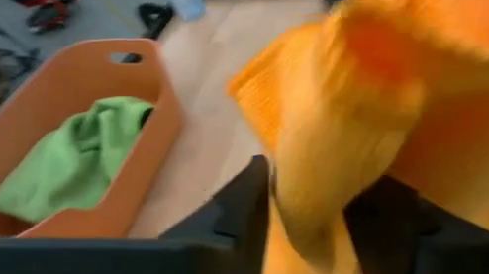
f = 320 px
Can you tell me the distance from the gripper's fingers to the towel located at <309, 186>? About 1.3 inches from the towel located at <309, 186>.
